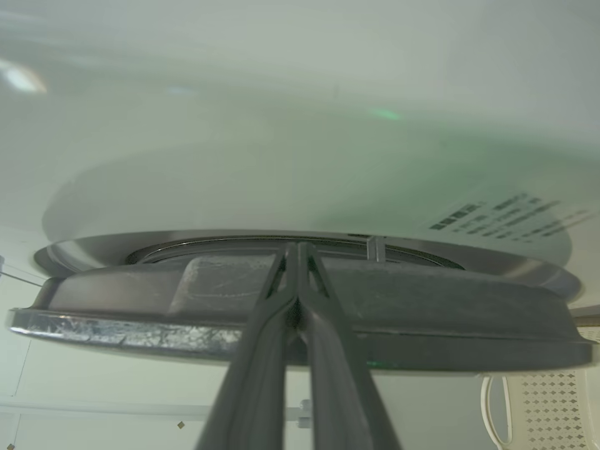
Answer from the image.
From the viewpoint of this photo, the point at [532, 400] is 425 mm away.
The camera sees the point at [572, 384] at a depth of 423 mm.
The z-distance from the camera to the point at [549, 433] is 415 mm.
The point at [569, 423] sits 418 mm from the camera.
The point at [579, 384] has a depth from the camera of 422 mm.
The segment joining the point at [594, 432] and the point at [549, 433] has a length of 61 mm.
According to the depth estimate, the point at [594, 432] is 408 mm from the camera.
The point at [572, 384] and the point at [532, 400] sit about 61 mm from each other.
